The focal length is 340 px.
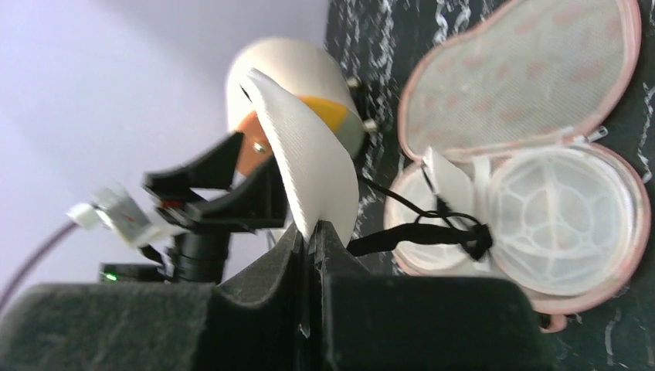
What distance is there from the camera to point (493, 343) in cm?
3.0

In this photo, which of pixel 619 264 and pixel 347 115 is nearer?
pixel 619 264

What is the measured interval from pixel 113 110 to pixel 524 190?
74.0cm

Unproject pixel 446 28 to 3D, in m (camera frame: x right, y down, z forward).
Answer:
(0.180, -0.244, 0.507)

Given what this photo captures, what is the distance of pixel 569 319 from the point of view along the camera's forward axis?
1.097 feet

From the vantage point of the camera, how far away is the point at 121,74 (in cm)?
67.3

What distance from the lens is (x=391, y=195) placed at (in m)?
0.513

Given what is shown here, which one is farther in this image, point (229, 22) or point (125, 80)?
point (229, 22)

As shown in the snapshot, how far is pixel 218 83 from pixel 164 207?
20.31 inches

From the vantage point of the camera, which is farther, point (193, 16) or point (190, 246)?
point (193, 16)

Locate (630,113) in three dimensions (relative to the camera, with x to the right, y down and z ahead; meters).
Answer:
(0.281, -0.070, 0.307)

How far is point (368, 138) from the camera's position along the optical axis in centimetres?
65.4

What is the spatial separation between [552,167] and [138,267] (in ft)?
1.461

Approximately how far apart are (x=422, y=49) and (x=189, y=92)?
501 millimetres

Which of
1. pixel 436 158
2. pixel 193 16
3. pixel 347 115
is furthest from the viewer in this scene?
pixel 193 16

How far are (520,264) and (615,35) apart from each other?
9.81 inches

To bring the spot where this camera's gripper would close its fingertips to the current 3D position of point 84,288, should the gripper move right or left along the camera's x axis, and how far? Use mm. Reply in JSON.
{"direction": "left", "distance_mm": 16}

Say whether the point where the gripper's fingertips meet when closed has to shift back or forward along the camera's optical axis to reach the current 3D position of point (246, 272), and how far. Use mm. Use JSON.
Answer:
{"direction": "back", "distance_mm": 63}

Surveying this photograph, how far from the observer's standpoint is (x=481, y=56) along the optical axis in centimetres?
44.9

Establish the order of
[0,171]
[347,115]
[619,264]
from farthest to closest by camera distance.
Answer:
1. [0,171]
2. [347,115]
3. [619,264]

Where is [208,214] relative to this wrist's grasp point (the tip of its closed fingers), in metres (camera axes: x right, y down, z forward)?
(-0.097, 0.005, 0.144)

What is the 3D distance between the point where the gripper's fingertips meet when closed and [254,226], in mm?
185

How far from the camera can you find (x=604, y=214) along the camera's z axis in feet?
1.036

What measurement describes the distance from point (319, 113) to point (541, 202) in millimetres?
330

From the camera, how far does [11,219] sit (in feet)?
2.010

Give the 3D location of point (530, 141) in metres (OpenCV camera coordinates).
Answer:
(0.234, -0.055, 0.384)

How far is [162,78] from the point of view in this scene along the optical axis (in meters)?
0.711
